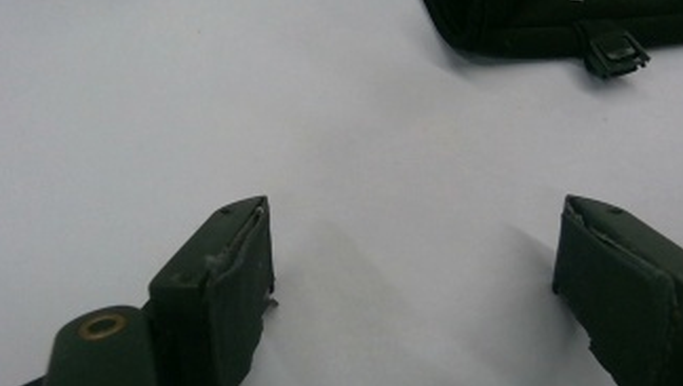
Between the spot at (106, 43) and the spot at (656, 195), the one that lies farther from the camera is the spot at (106, 43).
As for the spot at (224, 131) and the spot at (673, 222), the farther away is the spot at (224, 131).
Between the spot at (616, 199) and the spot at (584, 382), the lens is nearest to the spot at (584, 382).
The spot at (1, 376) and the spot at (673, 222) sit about 0.159 meters from each other.
